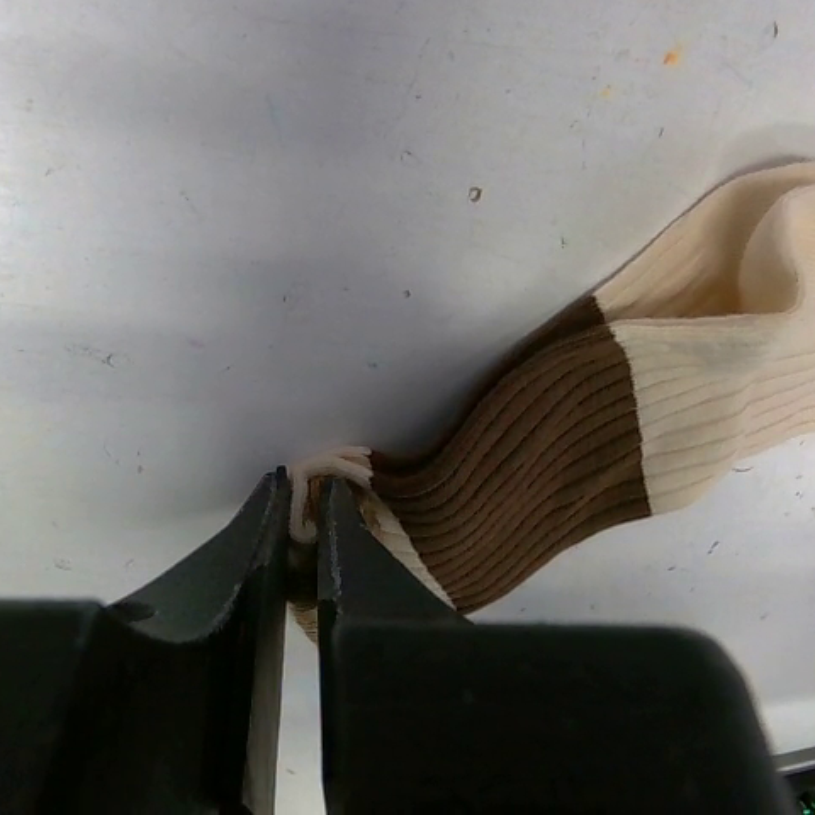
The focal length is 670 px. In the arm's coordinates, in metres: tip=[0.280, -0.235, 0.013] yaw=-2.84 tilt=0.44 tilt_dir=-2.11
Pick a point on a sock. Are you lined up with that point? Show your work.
Sock: at (732, 340)
Spot straight below the gripper: (301, 473)
Error right in the image ≈ 0.104 m
Error up in the image ≈ 0.025 m
Image right, in the arm's axes = (cos(yaw), sin(yaw)) = (cos(-2.84), sin(-2.84)) = (-0.955, -0.297)
Image up, in the arm's axes = (-sin(yaw), cos(yaw)) = (0.297, -0.955)
Move = error right × image right + error up × image up = 0.104 × (-0.955, -0.297) + 0.025 × (0.297, -0.955) = (-0.092, -0.055) m
Target = tip + move = (0.280, -0.235) + (-0.092, -0.055) = (0.188, -0.290) m
Distance to move = √((-0.092)² + (-0.055)²) = 0.107 m
Lined up (within 0.02 m)? 0.107 ≥ 0.02, so no
